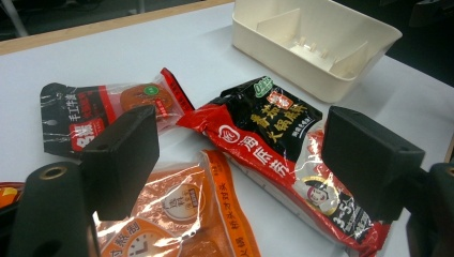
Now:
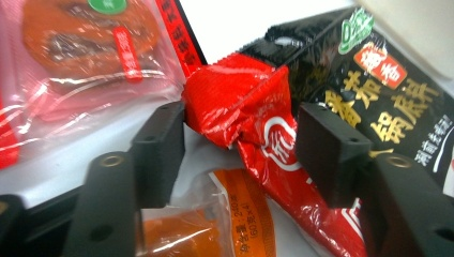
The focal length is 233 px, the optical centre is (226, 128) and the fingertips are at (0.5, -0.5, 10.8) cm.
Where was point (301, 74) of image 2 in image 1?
[236, 107]
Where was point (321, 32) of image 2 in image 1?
[244, 90]
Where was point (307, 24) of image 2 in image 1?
[239, 87]
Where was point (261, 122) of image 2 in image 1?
[217, 126]
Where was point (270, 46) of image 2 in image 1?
[222, 99]
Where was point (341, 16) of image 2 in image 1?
[255, 81]
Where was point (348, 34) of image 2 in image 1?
[259, 89]
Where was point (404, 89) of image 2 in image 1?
[291, 108]
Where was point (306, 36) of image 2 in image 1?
[237, 92]
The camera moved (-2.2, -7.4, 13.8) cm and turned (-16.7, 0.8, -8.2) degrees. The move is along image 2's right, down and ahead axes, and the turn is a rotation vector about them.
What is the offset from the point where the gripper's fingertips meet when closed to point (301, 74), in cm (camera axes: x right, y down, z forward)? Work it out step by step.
Match in image 1: (236, 107)
Lens distortion: small
With the camera's turn undone = (236, 107) rotated by (16.7, -0.8, 8.2) degrees = (242, 36)
Shift in x = 242 − 301 = -59 px
Pixels from centre = 242 − 226 = 16 px
Depth = (focal length × move right − pixels from centre × move ahead) / shift = (233 × (-2.2) − 16 × 13.8) / (-59) = (-512.6 − 220.8) / (-59) = -733.4 / (-59) = 12.4 cm
Right of the camera = (x − centre x) × depth / focal length = (301 − 226) × 12.4 / 233 = 4.0 cm
Down from the camera = (y − centre y) × depth / focal length = (74 − 128) × 12.4 / 233 = -2.9 cm
From the fingertips = (right, down, depth) − fingertips = (4.0, -2.9, 12.4) − (0.5, -0.5, 10.8) = (3.5, -2.4, 1.6) cm
Would the fingertips close on that exact spot? no
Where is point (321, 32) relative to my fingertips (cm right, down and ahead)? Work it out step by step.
Match in image 1: (244, 90)
Lens distortion: small
With the camera's turn undone = (244, 90) rotated by (16.7, -0.8, 8.2) degrees = (253, 18)
Shift in x = 253 − 321 = -68 px
Pixels from centre = 253 − 226 = 27 px
Depth = (focal length × move right − pixels from centre × move ahead) / shift = (233 × (-2.2) − 27 × 13.8) / (-68) = (-512.6 − 372.6) / (-68) = -885.2 / (-68) = 13.0 cm
Right of the camera = (x − centre x) × depth / focal length = (321 − 226) × 13.0 / 233 = 5.3 cm
Down from the camera = (y − centre y) × depth / focal length = (32 − 128) × 13.0 / 233 = -5.4 cm
From the fingertips = (right, down, depth) − fingertips = (5.3, -5.4, 13.0) − (0.5, -0.5, 10.8) = (4.8, -4.9, 2.2) cm
Would the fingertips close on that exact spot? no
